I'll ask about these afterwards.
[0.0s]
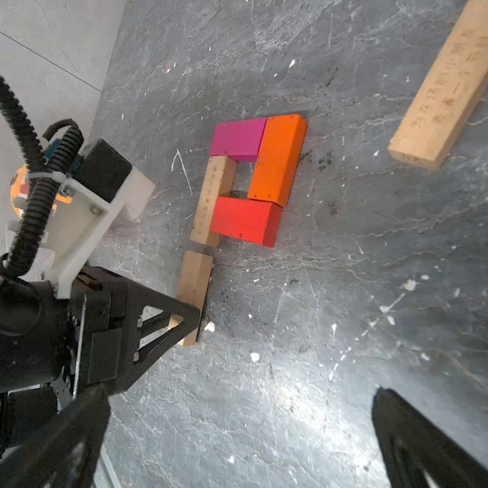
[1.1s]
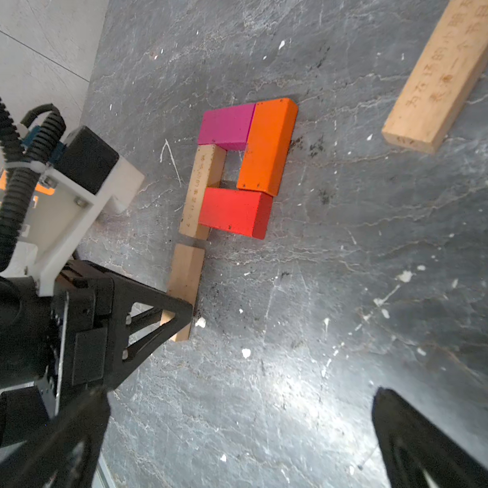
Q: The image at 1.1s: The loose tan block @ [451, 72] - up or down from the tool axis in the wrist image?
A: Nudge it up.
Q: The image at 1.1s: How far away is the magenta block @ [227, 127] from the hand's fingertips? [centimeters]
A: About 18.9 centimeters straight-line.
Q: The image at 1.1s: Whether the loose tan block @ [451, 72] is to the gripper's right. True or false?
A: True.
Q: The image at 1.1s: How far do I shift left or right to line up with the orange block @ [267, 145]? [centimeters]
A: 1.5 centimeters to the right, more or less.
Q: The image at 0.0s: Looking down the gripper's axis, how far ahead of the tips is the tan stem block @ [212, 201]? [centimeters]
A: Around 17.2 centimeters to go.
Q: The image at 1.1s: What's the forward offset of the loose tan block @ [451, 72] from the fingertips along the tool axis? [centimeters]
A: Approx. 8.2 centimeters.
